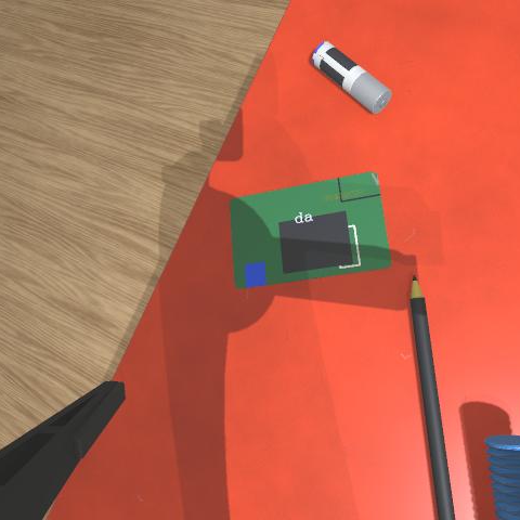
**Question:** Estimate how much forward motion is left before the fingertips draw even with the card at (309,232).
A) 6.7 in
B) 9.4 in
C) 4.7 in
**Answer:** C)

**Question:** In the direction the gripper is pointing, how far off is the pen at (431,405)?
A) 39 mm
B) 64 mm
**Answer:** B)

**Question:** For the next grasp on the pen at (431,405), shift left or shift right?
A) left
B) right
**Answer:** B)

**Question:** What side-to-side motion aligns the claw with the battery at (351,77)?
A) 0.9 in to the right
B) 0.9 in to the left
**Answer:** A)

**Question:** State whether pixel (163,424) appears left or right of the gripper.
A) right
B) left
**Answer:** B)

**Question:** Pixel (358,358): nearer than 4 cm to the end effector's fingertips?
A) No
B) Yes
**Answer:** A)

